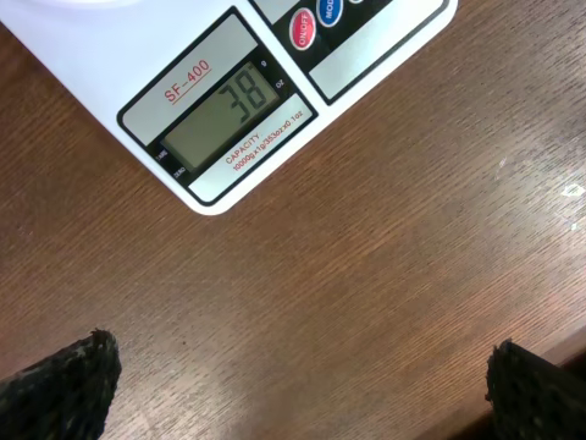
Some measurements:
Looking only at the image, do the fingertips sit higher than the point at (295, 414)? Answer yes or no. Yes
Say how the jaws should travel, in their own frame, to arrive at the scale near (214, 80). Left 40 mm, up 52 mm, forward 104 mm
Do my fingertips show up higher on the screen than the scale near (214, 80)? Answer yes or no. No
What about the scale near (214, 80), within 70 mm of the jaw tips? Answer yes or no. No
